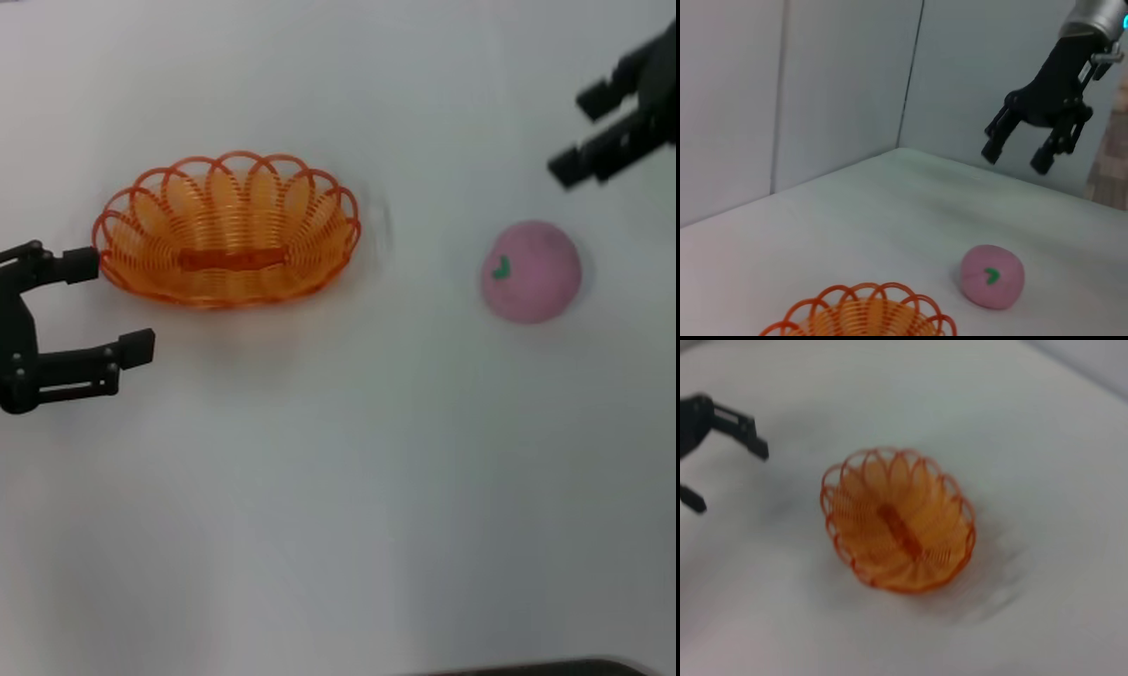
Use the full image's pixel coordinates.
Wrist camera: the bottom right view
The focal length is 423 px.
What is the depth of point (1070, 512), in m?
0.40
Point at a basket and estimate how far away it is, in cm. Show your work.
Position in the image: (900, 529)
Opposite edges: (837, 550), (959, 489)
Span in the image = √((959 − 837)² + (550 − 489)²) = 136 px
True span ≈ 13.8 cm
Depth = focal length × true span / span in the image = 423 × 13.8 / 136 = 42.9 cm
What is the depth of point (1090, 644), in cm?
32.6
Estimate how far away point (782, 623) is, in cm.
38.8
